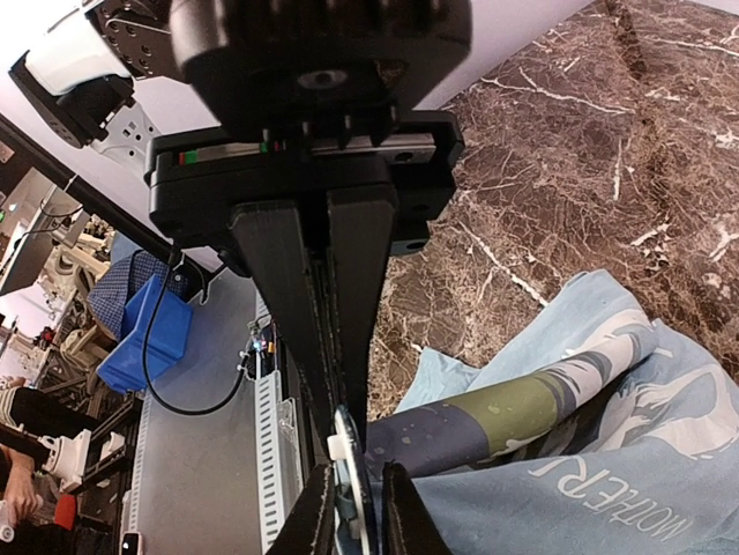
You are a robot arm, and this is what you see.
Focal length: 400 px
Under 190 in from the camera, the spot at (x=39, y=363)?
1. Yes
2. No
1
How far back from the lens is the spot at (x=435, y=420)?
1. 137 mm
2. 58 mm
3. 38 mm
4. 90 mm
1
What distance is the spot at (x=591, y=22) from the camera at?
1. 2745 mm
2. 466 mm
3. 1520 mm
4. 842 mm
2
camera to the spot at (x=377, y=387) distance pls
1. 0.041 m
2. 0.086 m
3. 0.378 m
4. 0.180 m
3
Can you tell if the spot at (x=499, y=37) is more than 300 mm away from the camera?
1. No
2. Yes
2
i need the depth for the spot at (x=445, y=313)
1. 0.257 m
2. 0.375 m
2
